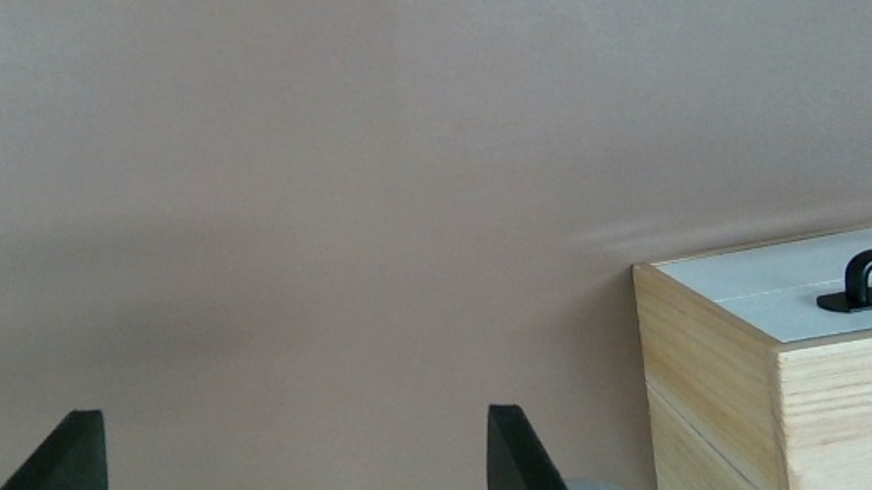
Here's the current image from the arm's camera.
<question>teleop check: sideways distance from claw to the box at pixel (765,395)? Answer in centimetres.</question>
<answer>28.0 centimetres to the right</answer>
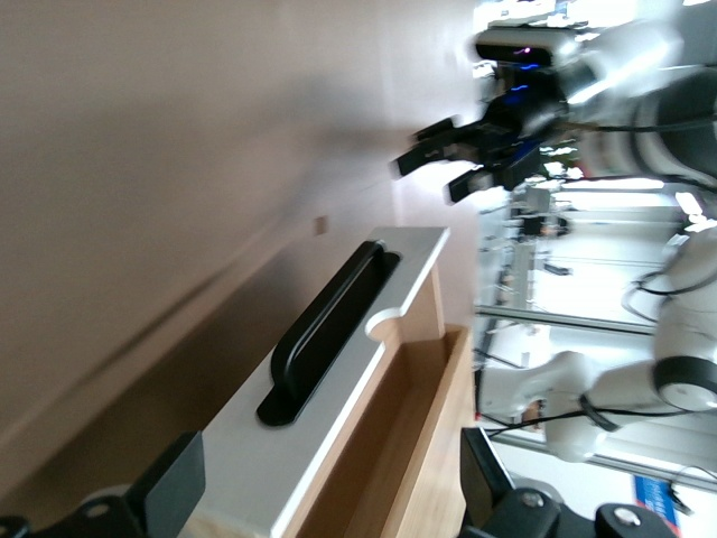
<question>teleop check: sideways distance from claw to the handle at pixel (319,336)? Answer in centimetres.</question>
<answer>1.9 centimetres to the left</answer>
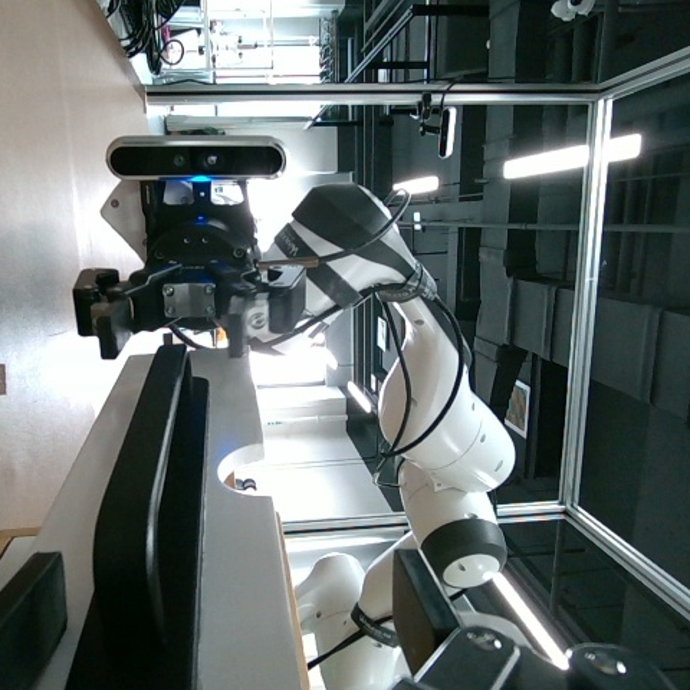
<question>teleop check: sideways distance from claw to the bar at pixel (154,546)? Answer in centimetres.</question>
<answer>1.8 centimetres to the left</answer>
